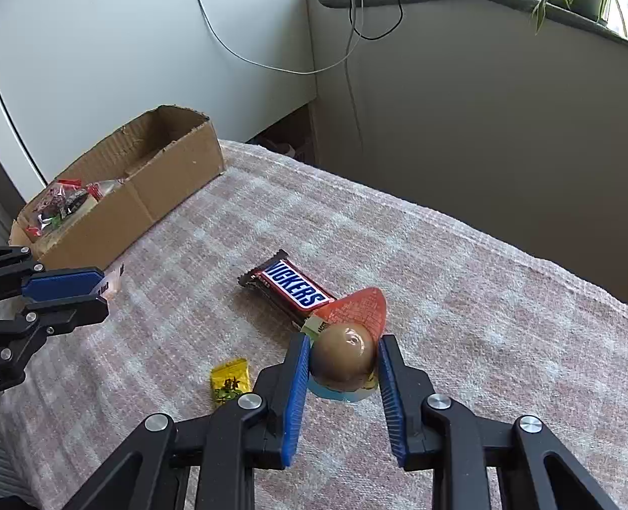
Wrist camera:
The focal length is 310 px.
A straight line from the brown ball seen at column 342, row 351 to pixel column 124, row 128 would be forty-one centimetres long.
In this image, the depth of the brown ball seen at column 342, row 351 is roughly eleven centimetres.
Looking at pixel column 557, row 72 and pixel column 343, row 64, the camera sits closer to pixel column 557, row 72.
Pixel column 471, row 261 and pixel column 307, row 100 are sixty-five centimetres apart.
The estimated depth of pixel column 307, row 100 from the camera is seventy centimetres.
